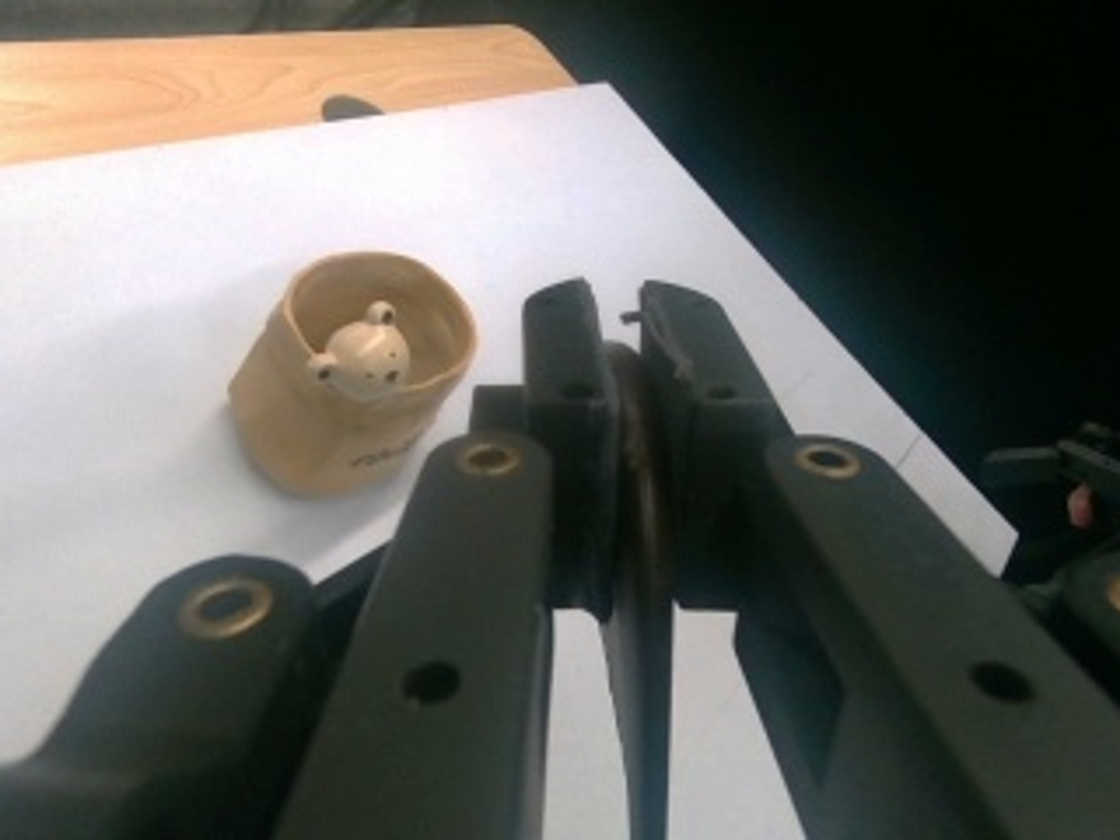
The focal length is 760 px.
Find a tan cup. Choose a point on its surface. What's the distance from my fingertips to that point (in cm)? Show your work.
Where the fingertips would meet: at (597, 387), depth ~ 10.8 cm
Tan cup: at (330, 442), depth ~ 28.6 cm
Ahead = object depth - fingertip depth = 28.6 - 10.8 = 17.8 cm
Right of the fingertips ~ -9.2 cm
Down from the fingertips ~ 1.3 cm
Distance = sqrt(ahead**2 + right**2 + down**2) = sqrt(17.8**2 + (-9.2)**2 + 1.3**2) = 20.1 cm
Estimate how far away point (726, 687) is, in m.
0.377
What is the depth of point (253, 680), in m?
0.056
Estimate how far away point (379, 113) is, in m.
0.509
